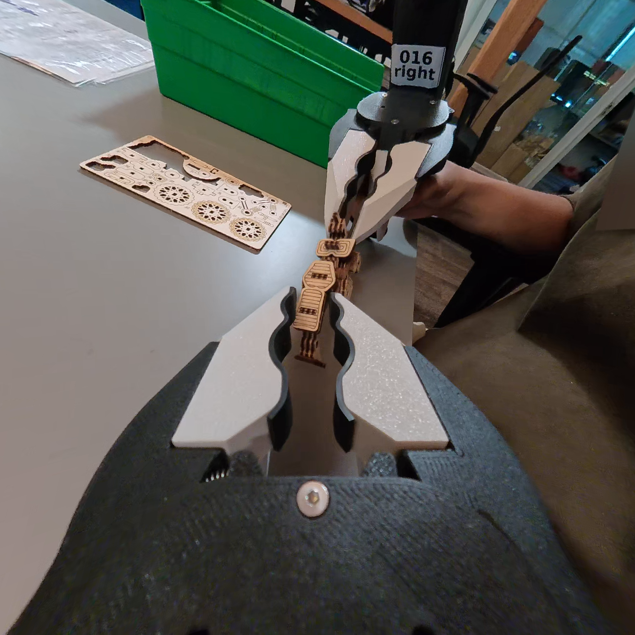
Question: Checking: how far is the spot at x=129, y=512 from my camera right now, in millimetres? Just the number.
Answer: 51

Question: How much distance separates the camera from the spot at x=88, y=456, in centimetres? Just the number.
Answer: 12.6

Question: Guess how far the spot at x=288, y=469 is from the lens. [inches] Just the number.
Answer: 6.0

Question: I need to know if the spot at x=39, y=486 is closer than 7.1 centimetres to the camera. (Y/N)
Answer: N

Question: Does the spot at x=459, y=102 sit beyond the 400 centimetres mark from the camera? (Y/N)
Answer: N

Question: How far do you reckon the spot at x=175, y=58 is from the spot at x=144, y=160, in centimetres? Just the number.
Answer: 16.0

